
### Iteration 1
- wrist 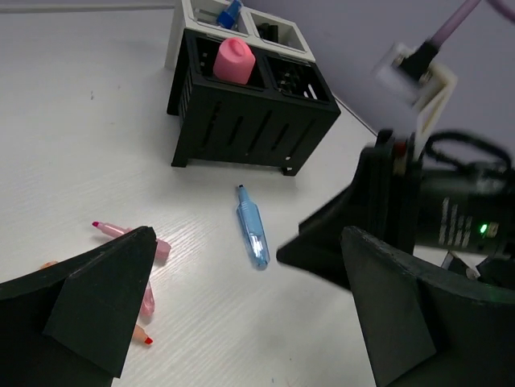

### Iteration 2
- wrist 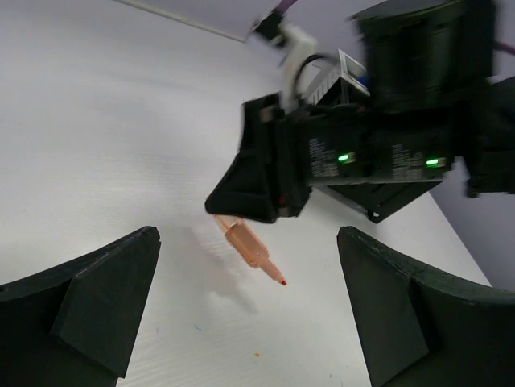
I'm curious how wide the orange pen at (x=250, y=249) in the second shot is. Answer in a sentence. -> The real-world width of the orange pen at (x=250, y=249) in the second shot is close to 2.4 cm.
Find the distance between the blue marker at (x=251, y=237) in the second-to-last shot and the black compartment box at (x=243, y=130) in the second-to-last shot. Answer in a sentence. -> The black compartment box at (x=243, y=130) in the second-to-last shot lies at a distance from the blue marker at (x=251, y=237) in the second-to-last shot of about 12.9 cm.
